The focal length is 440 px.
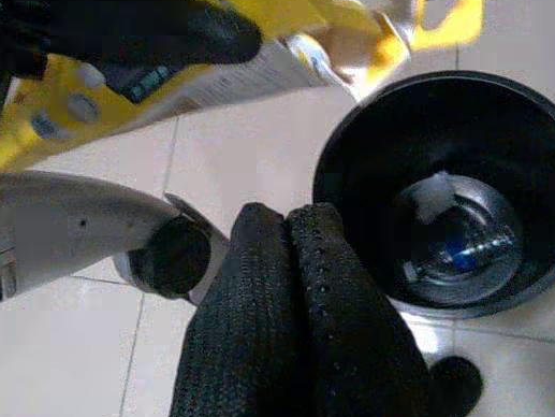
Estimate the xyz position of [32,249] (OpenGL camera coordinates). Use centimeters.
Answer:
(-14.4, -2.4, -24.7)

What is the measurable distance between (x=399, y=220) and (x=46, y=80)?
576mm

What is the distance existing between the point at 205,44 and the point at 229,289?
0.300 ft

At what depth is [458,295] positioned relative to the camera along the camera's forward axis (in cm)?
62.5

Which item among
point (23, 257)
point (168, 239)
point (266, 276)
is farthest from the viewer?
point (168, 239)

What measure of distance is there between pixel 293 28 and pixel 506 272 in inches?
22.80

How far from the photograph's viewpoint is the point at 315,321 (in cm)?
6.3

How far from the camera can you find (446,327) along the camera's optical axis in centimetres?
63.8

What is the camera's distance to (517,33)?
675mm

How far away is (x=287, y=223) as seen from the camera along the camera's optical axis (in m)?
0.089

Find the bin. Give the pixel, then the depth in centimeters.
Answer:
(546, 147), 45.8 centimeters

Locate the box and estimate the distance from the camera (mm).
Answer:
(254, 74), 161 mm

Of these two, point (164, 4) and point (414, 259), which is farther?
point (414, 259)

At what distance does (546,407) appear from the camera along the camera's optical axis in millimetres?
572

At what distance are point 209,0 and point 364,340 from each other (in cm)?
10.9

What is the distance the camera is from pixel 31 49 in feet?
0.413

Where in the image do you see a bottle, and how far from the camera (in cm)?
[466,249], 61.7 cm

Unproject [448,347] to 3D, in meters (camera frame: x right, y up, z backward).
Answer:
(0.239, -0.195, -0.630)

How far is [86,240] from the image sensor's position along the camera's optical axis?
0.293 meters

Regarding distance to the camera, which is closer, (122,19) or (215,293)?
(215,293)
